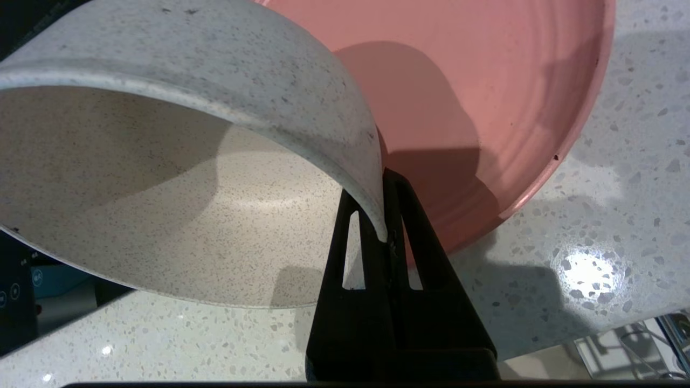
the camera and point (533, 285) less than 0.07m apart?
No.
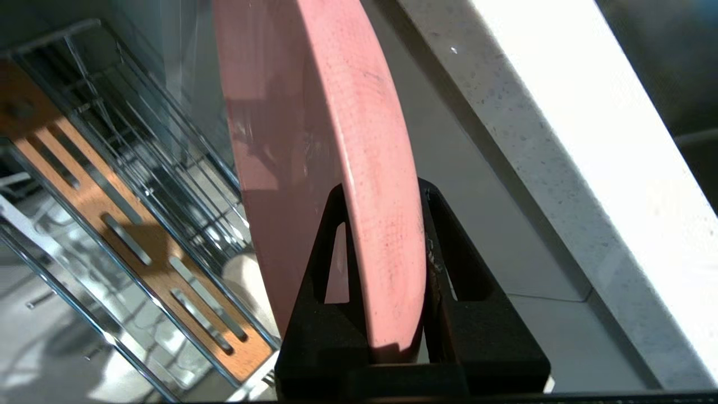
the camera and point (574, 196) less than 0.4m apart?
Yes.
